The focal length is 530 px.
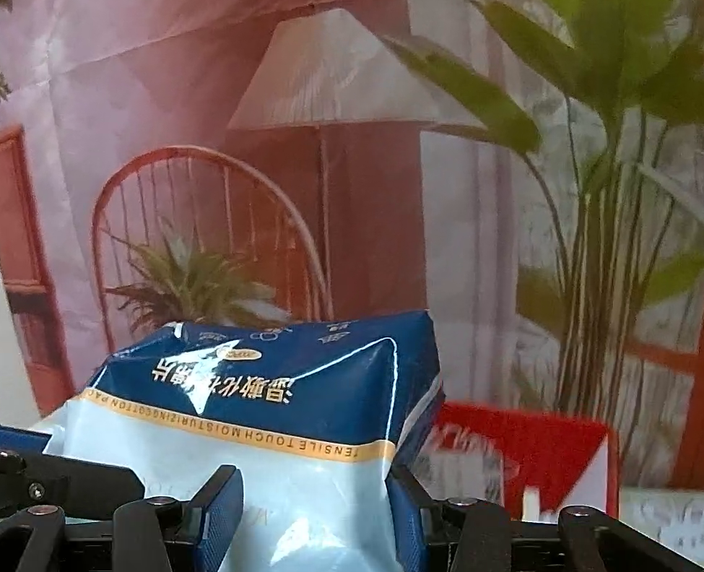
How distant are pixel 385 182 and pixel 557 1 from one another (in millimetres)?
246

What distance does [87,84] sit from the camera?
2.218ft

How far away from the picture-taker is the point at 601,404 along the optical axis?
0.489m

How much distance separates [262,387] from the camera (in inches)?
6.14

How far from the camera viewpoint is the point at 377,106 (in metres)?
0.512

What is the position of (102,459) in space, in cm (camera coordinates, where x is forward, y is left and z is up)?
(16.1, 8.3, -5.6)

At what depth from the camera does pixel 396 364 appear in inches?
6.03

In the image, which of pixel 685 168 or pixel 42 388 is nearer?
pixel 685 168

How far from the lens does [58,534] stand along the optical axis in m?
0.072

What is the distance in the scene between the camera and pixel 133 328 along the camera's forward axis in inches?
30.36

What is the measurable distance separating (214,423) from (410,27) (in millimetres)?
438

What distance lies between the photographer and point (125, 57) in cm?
63.1

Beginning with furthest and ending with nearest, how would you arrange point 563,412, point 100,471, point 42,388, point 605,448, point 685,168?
point 42,388 → point 563,412 → point 685,168 → point 605,448 → point 100,471

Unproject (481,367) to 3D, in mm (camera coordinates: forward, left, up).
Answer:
(545, -134, -82)

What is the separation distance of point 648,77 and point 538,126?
0.372 feet

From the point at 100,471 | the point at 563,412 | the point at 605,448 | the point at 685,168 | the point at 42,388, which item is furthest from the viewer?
the point at 42,388

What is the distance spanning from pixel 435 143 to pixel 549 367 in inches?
9.46

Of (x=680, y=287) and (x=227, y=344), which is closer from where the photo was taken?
(x=227, y=344)

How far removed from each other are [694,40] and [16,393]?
52.45 inches

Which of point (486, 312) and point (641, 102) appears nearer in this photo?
point (641, 102)

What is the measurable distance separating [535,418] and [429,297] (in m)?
0.236

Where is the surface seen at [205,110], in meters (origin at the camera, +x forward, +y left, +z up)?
(0.601, 0.167, 0.208)

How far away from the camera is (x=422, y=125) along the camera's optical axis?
1.635 ft
